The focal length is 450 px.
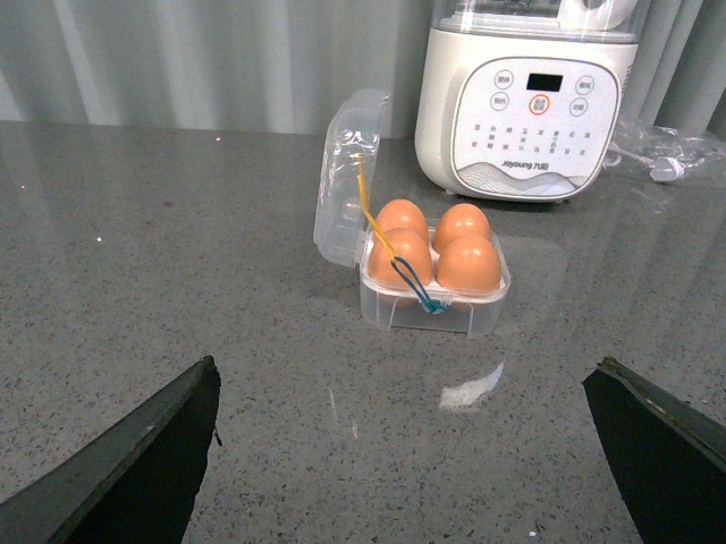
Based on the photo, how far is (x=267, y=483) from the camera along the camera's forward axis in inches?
8.21

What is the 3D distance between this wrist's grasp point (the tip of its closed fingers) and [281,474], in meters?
0.141

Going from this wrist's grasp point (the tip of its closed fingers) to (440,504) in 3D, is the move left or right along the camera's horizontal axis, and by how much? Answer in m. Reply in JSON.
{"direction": "right", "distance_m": 0.027}

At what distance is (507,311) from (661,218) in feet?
0.969

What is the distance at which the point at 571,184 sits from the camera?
459mm

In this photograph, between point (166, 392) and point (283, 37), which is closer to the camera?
point (166, 392)

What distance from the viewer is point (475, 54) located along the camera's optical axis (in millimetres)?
414

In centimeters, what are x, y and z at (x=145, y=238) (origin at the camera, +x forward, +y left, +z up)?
(40.5, 19.5, 3.6)

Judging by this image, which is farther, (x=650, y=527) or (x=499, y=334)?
(x=499, y=334)

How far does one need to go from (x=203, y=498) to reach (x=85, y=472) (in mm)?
156

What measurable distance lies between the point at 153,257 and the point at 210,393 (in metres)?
0.318

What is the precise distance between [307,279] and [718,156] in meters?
0.576

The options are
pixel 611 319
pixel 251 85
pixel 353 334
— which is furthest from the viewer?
pixel 251 85

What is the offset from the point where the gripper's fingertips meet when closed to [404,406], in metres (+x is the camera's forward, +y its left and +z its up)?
(0.150, -0.014, -0.049)

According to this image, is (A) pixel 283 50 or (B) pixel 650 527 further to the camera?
(A) pixel 283 50

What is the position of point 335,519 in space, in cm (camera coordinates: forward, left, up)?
(19.6, 1.2, -10.5)

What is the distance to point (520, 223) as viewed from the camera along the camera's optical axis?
46.5 cm

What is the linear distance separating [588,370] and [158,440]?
0.276m

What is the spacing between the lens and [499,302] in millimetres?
294

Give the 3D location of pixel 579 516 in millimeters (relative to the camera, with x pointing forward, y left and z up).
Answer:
(202, -97, -107)

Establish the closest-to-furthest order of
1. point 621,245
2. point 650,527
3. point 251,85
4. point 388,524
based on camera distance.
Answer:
1. point 650,527
2. point 388,524
3. point 621,245
4. point 251,85

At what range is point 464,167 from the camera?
0.457 m

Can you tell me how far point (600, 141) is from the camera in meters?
0.434

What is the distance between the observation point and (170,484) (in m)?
0.080

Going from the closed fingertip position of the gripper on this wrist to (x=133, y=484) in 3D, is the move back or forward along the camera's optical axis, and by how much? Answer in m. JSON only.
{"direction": "back", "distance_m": 0.033}

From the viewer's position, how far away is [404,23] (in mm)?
636

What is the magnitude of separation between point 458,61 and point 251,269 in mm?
275
